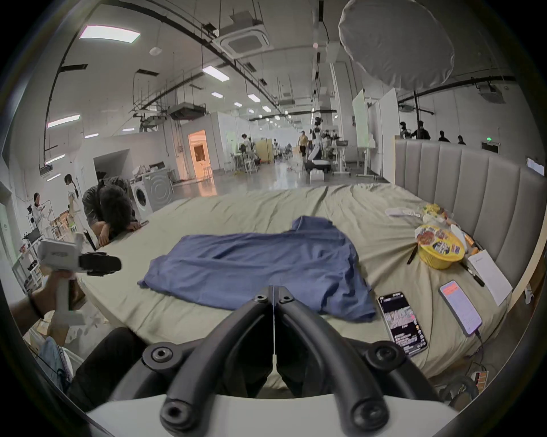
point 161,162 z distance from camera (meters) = 6.05
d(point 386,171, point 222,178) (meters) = 5.09
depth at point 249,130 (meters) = 6.61
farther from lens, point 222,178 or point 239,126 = point 239,126
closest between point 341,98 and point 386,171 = point 386,171
